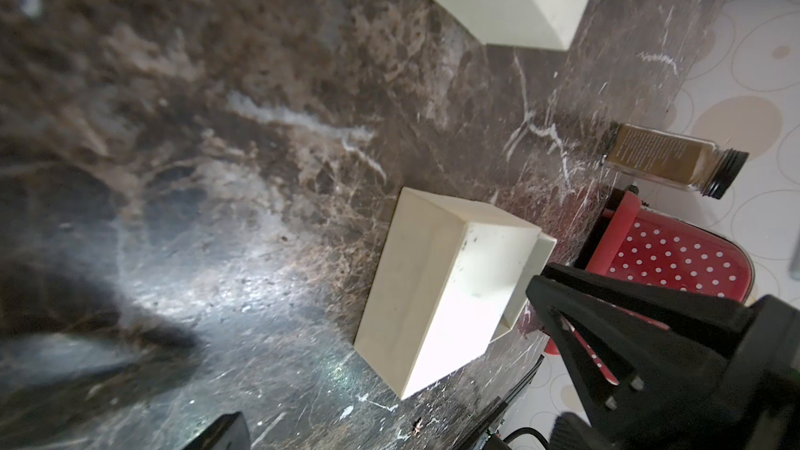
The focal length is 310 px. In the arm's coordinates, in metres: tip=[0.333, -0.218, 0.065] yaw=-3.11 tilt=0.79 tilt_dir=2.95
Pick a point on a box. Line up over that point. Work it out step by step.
Box: pixel (438, 292)
Where the gripper would land: (303, 329)
Offset right in the image ≈ 0.041 m
Offset up in the image ≈ 0.015 m
Image right, in the arm's axes = (cos(yaw), sin(yaw)) = (cos(-3.11), sin(-3.11)) = (-1.000, -0.032)
Image up, in the arm's axes = (-sin(yaw), cos(yaw)) = (0.032, -1.000)
Move = offset right * image right + offset up * image up = 0.041 * (-1.000, -0.032) + 0.015 * (0.032, -1.000) = (-0.041, -0.016) m
New position = tip + move = (0.333, -0.218) + (-0.041, -0.016) = (0.292, -0.234) m
Distance to move = sqrt((-0.041)^2 + (-0.016)^2) = 0.044 m
Lined up already (within 0.02 m)? 0.044 >= 0.02, so no
